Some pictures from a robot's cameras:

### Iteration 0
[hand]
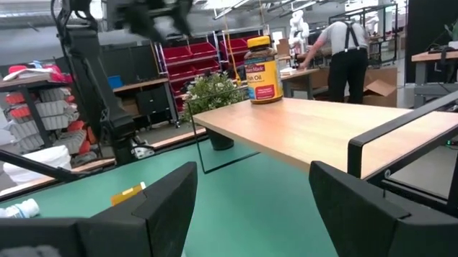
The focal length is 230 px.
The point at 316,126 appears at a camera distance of 32 cm.

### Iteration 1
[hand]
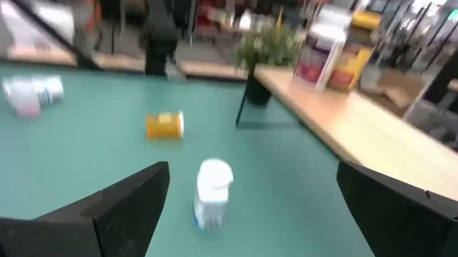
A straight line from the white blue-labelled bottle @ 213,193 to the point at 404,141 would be 28 cm long.
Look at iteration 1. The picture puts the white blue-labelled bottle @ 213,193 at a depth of 28 cm.

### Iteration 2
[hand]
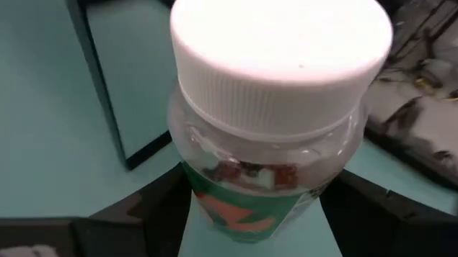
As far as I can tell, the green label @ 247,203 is 7 cm from the camera.
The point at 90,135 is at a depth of 21 cm.
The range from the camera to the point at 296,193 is 7 cm.

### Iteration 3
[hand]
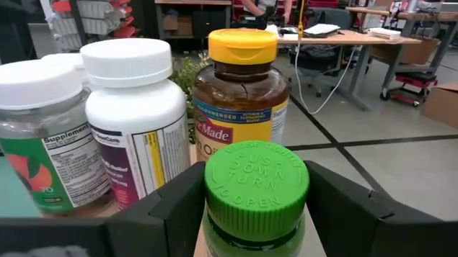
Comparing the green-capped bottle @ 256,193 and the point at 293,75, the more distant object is the point at 293,75.
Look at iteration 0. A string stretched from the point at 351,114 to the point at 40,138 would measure 272 cm.

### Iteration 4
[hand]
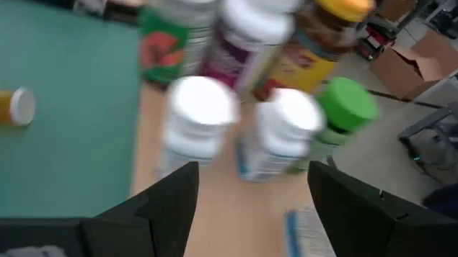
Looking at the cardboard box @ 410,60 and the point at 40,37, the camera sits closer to the point at 40,37.
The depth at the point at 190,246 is 17 cm.

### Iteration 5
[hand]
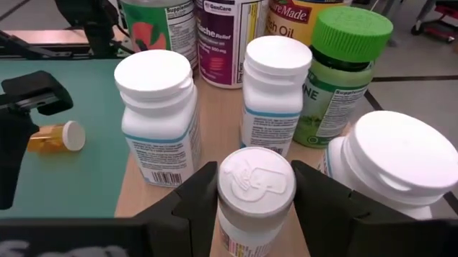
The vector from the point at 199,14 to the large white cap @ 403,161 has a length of 18 cm.
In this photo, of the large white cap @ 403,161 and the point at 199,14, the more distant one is the point at 199,14.
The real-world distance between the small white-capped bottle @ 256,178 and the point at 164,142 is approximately 6 cm.
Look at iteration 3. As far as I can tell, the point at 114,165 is 15 cm from the camera.
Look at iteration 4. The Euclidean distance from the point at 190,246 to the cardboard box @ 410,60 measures 331 cm.
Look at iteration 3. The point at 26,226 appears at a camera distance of 3 cm.
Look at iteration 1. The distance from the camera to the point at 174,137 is 46 cm.
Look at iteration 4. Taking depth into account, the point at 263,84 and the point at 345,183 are 20 cm apart.
